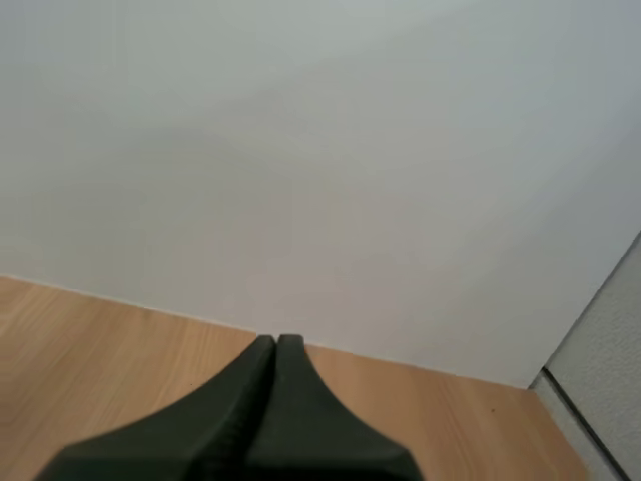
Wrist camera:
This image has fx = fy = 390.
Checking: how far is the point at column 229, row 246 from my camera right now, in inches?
17.5 inches
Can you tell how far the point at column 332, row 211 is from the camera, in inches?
17.1 inches
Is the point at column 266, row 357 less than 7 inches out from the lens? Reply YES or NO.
YES
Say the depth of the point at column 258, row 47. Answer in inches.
14.0 inches
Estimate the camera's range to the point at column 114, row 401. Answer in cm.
35.7 centimetres
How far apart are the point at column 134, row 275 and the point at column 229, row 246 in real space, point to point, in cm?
12.2 centimetres
